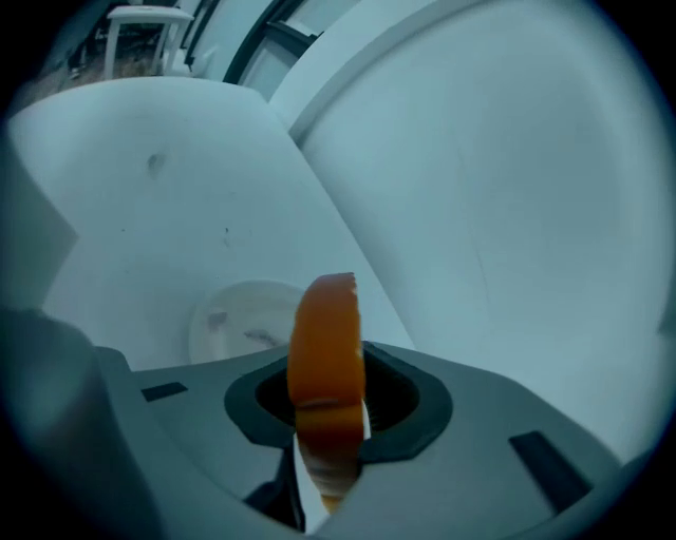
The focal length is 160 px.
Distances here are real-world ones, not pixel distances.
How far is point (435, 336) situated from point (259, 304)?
1.246 feet

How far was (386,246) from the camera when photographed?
309mm

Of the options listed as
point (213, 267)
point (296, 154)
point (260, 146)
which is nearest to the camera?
point (213, 267)

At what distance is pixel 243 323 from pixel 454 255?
0.322 meters

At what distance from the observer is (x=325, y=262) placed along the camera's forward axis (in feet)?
0.769

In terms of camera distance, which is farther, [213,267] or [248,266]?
[248,266]

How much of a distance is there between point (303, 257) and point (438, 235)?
0.747 feet

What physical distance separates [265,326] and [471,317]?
0.369m

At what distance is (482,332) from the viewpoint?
0.262 meters

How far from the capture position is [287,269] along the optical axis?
0.615ft

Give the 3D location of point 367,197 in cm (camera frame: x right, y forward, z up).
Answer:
(5.2, 28.8, 13.4)

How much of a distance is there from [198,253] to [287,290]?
0.331ft

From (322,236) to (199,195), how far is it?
0.582 ft

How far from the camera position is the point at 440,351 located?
1.096 ft

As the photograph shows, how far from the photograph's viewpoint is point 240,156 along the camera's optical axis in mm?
193

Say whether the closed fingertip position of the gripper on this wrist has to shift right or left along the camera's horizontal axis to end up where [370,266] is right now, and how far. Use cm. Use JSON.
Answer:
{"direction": "right", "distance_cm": 6.8}

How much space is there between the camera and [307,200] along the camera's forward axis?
0.260 meters

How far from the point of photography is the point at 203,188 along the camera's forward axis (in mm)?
144

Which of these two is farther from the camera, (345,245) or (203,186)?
(345,245)

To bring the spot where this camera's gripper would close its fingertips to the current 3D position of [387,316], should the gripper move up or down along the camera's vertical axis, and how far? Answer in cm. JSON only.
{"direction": "down", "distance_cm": 4.1}

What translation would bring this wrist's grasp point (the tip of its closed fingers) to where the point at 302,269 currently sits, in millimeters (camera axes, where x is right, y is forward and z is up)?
(-41, 95, 51)

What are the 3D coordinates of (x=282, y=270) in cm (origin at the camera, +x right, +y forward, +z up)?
(-6.7, 18.2, -0.3)

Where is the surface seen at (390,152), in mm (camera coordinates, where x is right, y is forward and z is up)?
(86, 231, 197)

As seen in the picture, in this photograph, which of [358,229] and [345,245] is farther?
[358,229]

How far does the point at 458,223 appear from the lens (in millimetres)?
222

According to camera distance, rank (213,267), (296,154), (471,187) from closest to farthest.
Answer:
(213,267), (471,187), (296,154)

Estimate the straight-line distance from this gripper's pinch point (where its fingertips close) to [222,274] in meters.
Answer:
0.120
